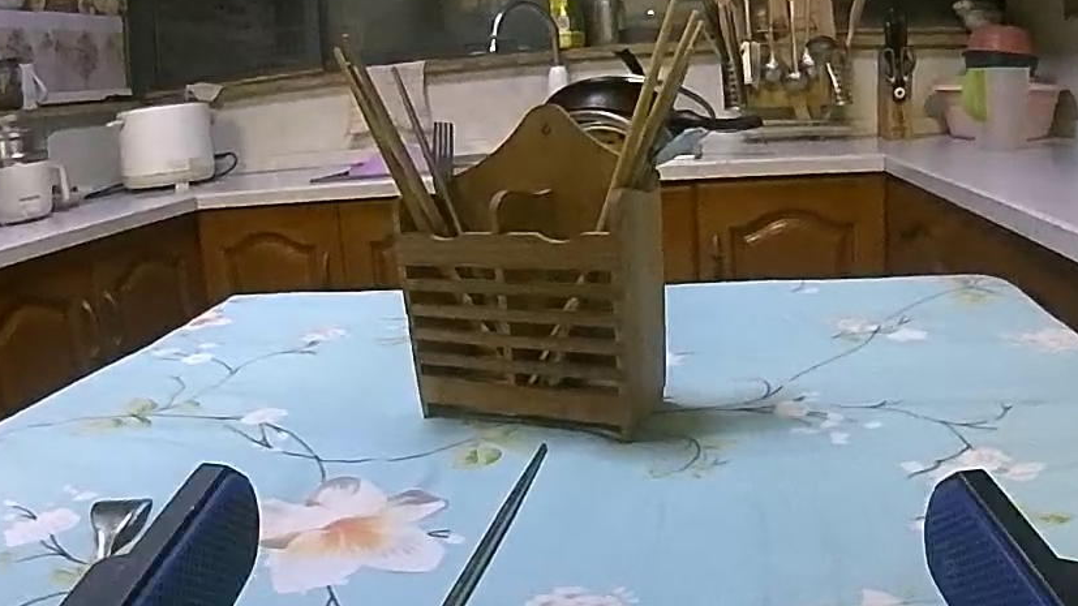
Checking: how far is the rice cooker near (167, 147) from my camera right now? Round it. Roughly 71 inches
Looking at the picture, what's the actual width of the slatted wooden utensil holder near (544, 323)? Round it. Roughly 6 inches
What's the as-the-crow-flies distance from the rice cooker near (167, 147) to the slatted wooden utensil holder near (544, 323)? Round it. Roughly 68 inches
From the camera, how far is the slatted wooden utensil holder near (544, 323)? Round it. Roughly 18 inches
